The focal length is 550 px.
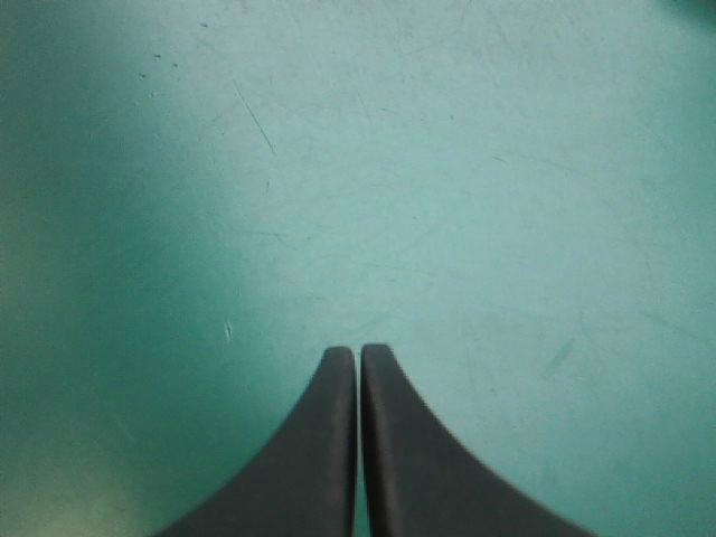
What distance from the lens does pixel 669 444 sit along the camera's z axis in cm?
23.6

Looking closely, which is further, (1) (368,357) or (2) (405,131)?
(2) (405,131)

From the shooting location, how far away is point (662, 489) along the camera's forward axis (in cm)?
23.0

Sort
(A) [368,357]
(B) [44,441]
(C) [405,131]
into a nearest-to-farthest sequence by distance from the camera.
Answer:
(A) [368,357], (B) [44,441], (C) [405,131]

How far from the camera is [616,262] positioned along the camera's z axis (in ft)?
0.856

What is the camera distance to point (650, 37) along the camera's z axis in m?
0.305

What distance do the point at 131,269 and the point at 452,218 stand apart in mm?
147

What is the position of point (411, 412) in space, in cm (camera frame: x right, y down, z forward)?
(0.9, 2.7, 8.8)

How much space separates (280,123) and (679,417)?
22.3 centimetres

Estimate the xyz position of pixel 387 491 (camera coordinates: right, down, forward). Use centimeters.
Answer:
(0.4, 3.1, 6.8)

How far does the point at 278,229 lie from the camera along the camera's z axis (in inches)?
9.99

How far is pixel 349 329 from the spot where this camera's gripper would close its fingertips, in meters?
0.121

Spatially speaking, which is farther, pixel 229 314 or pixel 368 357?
pixel 229 314

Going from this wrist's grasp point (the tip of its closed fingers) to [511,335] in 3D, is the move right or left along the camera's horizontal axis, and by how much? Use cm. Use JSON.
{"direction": "right", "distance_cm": 6.9}

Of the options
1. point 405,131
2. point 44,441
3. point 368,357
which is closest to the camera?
point 368,357

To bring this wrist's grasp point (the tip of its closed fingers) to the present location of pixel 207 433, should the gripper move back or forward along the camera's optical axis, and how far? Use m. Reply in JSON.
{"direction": "forward", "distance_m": 0.104}

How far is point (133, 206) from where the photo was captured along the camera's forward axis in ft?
0.830

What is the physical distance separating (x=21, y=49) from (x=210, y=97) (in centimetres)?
9.6

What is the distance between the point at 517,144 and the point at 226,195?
0.476 feet

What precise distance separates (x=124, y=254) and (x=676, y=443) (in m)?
0.250

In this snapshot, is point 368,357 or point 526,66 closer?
point 368,357

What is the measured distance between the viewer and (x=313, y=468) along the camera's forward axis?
0.073 meters

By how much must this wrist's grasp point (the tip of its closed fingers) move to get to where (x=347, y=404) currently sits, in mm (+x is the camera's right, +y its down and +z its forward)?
(-3, -5, -29)

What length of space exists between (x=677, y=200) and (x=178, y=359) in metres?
0.245

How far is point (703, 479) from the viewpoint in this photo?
0.232m

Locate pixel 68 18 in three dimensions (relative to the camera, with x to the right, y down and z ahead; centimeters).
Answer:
(-14.4, -11.3, 28.4)

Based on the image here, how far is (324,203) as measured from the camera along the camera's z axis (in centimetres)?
26.0
